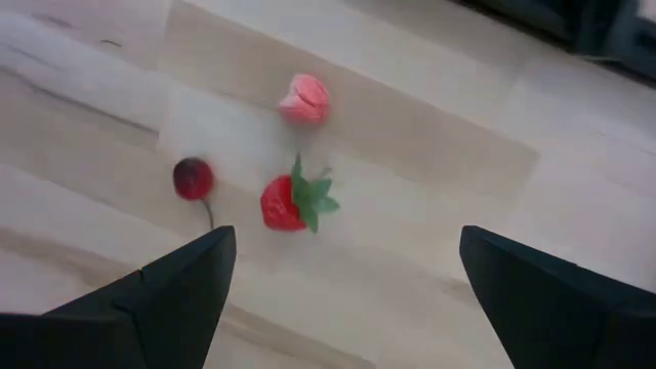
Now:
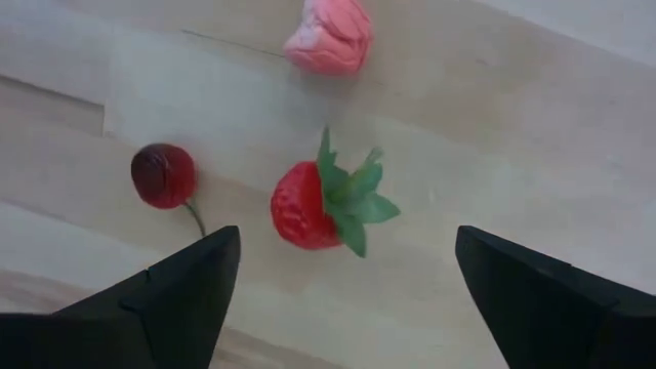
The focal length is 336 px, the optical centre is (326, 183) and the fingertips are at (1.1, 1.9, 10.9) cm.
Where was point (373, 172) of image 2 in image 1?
[325, 182]
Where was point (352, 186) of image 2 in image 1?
[310, 189]
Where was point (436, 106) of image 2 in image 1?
[368, 146]
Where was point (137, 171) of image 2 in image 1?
[176, 174]
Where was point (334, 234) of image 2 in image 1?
[300, 218]
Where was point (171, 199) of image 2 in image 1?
[196, 193]
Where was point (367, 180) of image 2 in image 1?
[320, 187]
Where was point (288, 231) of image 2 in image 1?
[271, 215]
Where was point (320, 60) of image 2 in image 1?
[297, 114]
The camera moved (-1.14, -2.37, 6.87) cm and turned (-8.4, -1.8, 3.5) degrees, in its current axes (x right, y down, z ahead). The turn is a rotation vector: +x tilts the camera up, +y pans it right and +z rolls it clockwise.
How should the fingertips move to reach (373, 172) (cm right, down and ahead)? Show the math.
In image 1: (325, 182)
Lens distortion: small
With the camera's turn undone = (325, 182) rotated by (8.4, 1.8, -3.5) degrees = (334, 132)
Disparity in y = 132 - 172 = -40 px
Pixels from centre = 132 - 183 = -51 px
Depth = (focal length * move down - pixels from centre * move ahead) / disparity = (336 * (-2.37) - (-51) * 6.87) / (-40) = (-796.32 - (-350.37)) / (-40) = -445.95 / (-40) = 11.1 cm
Right of the camera = (x - centre x) * depth / focal length = (373 - 326) * 11.1 / 336 = 1.6 cm
Down from the camera = (y - centre y) * depth / focal length = (172 - 183) * 11.1 / 336 = -0.4 cm
Offset = (right, down, depth) - fingertips = (1.6, -0.4, 11.1) - (1.1, 1.9, 10.9) = (0.5, -2.3, 0.2) cm
Between the fingers? no
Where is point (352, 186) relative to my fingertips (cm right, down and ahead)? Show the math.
In image 1: (310, 189)
Lens distortion: small
With the camera's turn undone = (310, 189) rotated by (8.4, 1.8, -3.5) degrees = (319, 140)
Disparity in y = 140 - 186 = -46 px
Pixels from centre = 140 - 183 = -43 px
Depth = (focal length * move down - pixels from centre * move ahead) / disparity = (336 * (-2.37) - (-43) * 6.87) / (-46) = (-796.32 - (-295.41)) / (-46) = -500.91 / (-46) = 10.9 cm
Right of the camera = (x - centre x) * depth / focal length = (352 - 326) * 10.9 / 336 = 0.8 cm
Down from the camera = (y - centre y) * depth / focal length = (186 - 183) * 10.9 / 336 = 0.1 cm
Offset = (right, down, depth) - fingertips = (0.8, 0.1, 10.9) - (1.1, 1.9, 10.9) = (-0.3, -1.8, 0.0) cm
Between the fingers? maybe
